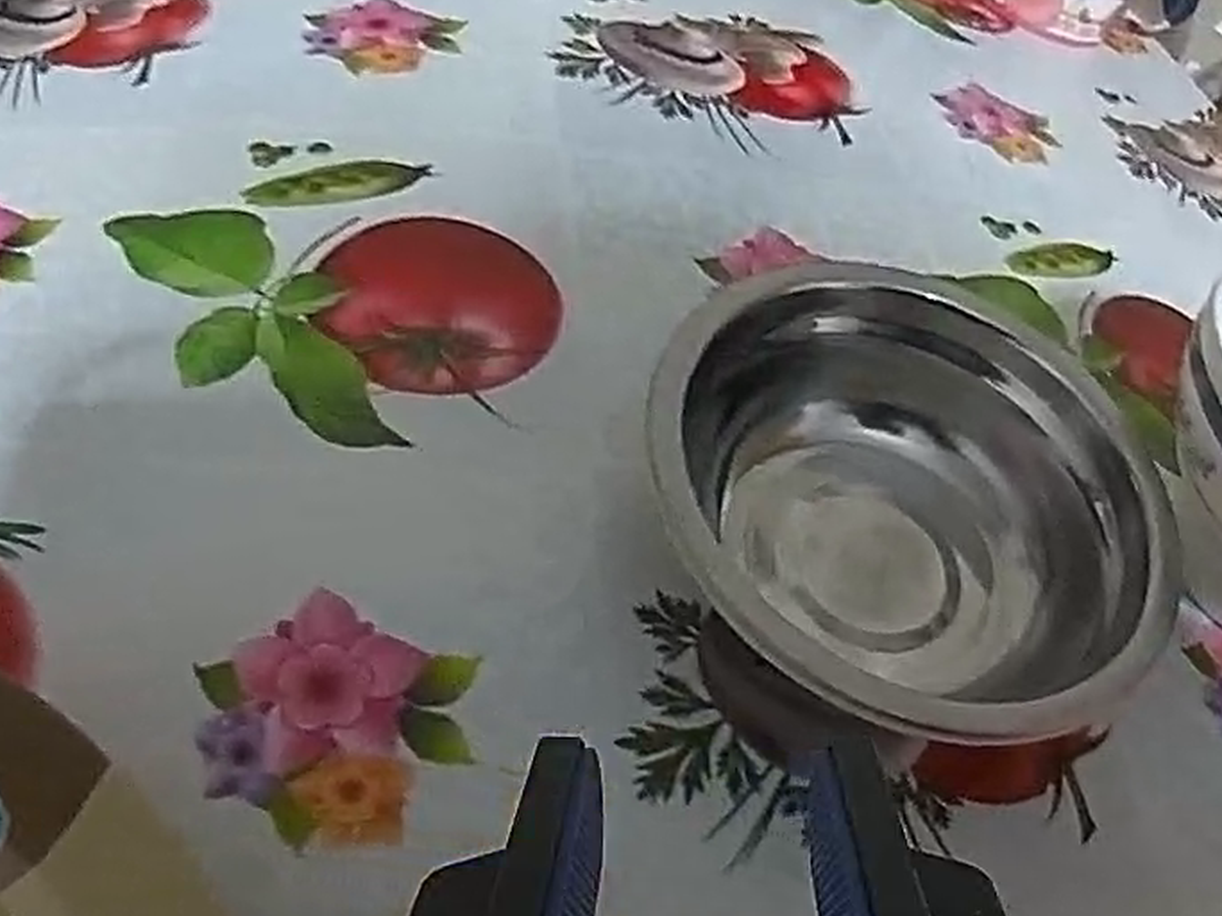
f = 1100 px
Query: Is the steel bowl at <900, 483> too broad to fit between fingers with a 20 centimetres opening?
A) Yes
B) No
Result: B)
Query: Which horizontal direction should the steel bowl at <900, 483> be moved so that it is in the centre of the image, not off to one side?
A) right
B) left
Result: B)
